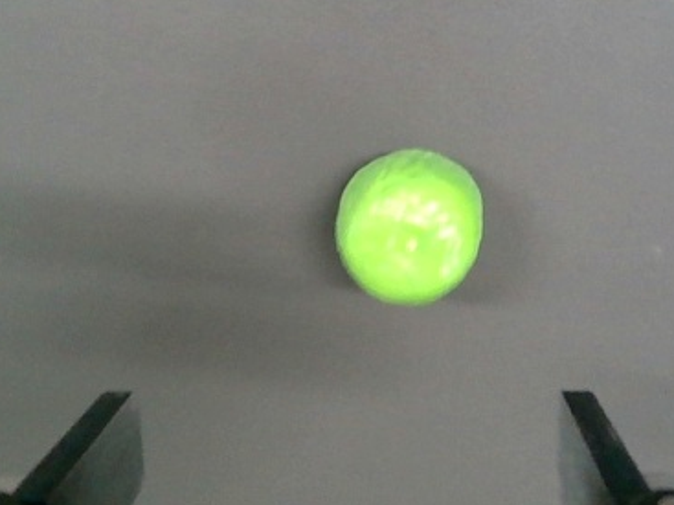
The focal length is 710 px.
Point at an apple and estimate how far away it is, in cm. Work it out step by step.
Location: (410, 224)
Edges: (409, 149), (409, 305)
Span in pixels = 305 − 149 = 156 px
True span ≈ 7.6 cm
Distance = focal length × true span / span in pixels = 710 × 7.6 / 156 = 34.6 cm
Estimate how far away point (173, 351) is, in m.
0.41
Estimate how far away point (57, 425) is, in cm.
41.7
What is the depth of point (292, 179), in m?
0.39
